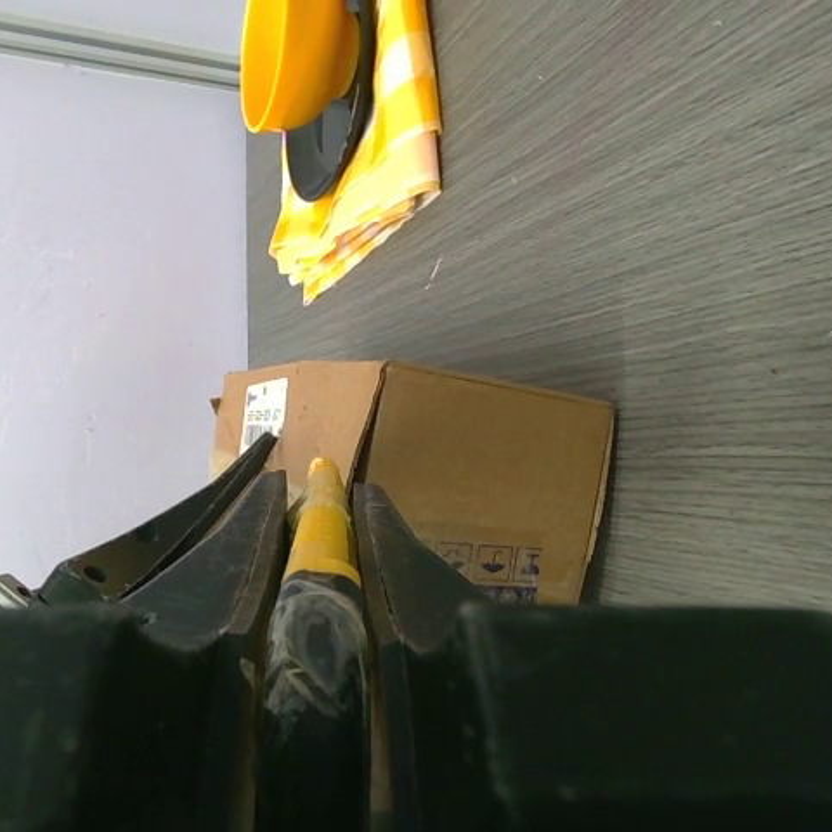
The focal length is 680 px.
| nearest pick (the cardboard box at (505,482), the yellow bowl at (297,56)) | The cardboard box. |
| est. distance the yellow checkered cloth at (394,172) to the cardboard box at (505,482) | 212 millimeters. |
